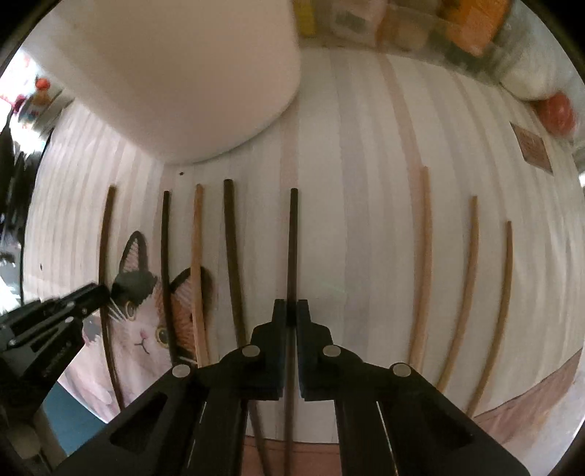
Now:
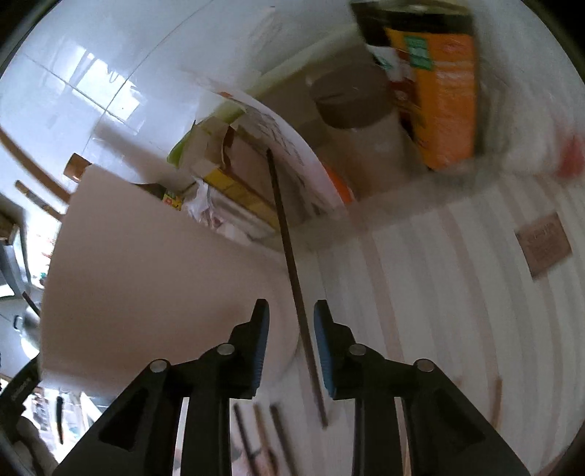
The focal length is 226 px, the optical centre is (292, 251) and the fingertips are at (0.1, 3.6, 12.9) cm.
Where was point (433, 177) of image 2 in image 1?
[446, 50]
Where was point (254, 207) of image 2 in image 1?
out of view
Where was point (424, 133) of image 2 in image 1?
[457, 15]
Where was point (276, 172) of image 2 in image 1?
out of view
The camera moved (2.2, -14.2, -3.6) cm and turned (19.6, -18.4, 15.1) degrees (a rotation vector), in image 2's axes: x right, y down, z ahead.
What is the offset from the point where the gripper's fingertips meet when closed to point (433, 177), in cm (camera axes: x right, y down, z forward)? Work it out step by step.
In image 1: (446, 50)
Lens distortion: too large to triangulate
Estimated depth ≈ 18.3 cm
Right of the camera ≈ 13.9 cm
Down from the camera ≈ -7.3 cm
Offset = (right, down, depth) − fingertips = (13.9, -7.3, 18.3) − (0.1, 3.6, 12.9) = (13.8, -10.9, 5.4) cm
Is that point where the fingertips would close? no
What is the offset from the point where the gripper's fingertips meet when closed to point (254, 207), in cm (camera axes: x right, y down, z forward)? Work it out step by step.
In image 1: out of view, so can't triangulate
Estimated depth ≈ 19.1 cm
Right of the camera = (x − centre x) × depth ÷ focal length = (254 − 292) × 19.1 ÷ 226 = -3.2 cm
Down from the camera = (y − centre y) × depth ÷ focal length = (207 − 251) × 19.1 ÷ 226 = -3.7 cm
Offset = (right, down, depth) − fingertips = (-3.2, -3.7, 19.1) − (0.1, 3.6, 12.9) = (-3.3, -7.3, 6.2) cm
Is that point where the fingertips would close? no
